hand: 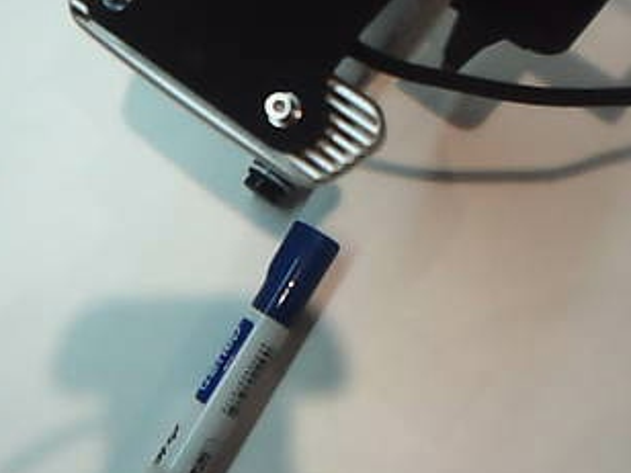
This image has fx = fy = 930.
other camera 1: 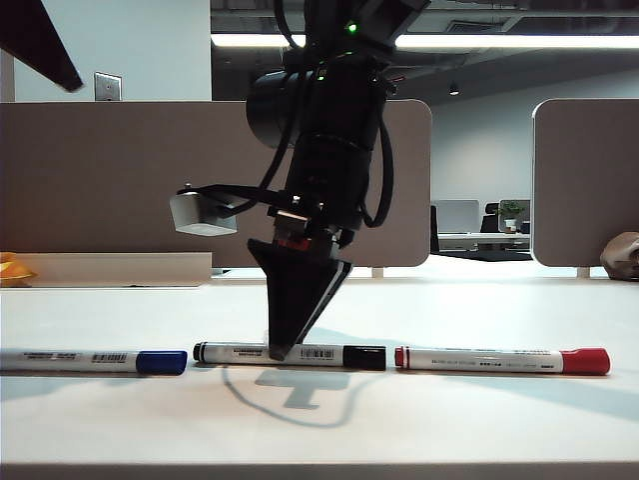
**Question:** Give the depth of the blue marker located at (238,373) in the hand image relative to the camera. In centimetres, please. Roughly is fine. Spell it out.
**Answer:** Twenty-nine centimetres

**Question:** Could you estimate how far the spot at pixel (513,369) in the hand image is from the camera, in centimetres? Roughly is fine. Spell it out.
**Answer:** Thirty centimetres

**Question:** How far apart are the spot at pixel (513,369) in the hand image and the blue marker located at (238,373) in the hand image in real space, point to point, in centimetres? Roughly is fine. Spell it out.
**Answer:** Eight centimetres

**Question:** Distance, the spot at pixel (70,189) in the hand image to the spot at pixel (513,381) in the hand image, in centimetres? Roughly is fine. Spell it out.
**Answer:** Sixteen centimetres

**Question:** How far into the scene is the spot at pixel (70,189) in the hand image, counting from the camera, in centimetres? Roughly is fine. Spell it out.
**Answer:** Thirty-one centimetres

